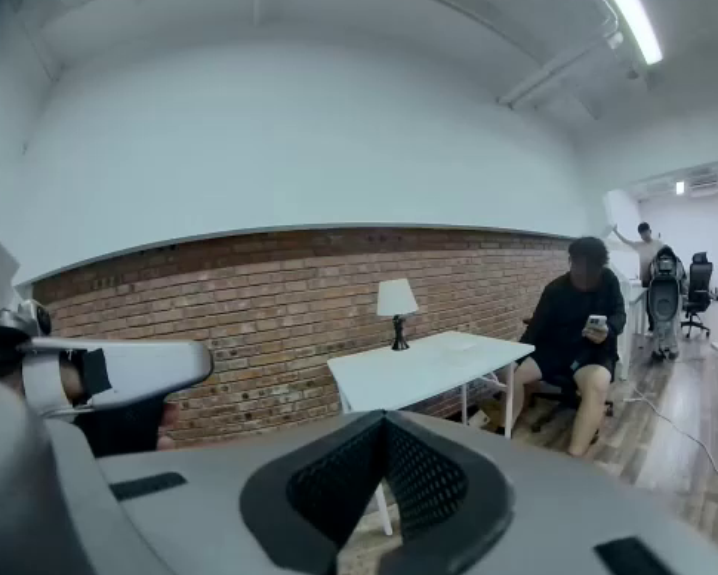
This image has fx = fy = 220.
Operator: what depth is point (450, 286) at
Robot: roughly 143.2 cm
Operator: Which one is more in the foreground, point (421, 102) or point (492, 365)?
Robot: point (492, 365)
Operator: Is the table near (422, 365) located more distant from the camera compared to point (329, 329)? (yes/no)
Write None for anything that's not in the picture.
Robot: no
